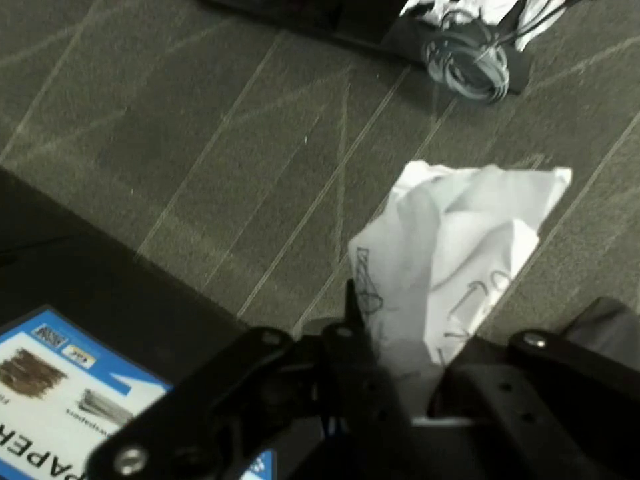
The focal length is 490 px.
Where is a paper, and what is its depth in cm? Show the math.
Position in the image: (440, 252)
Opposite edges: (384, 210), (501, 295)
Span in pixels = sqrt((501 - 384)^2 + (295 - 210)^2) = 145 px
Real span ≈ 3.9 cm
Distance from the camera = focal length * real span / span in pixels = 490 * 3.9 / 145 = 13.2 cm
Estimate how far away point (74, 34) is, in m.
0.901
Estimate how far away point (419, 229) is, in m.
0.134
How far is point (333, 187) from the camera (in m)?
0.934
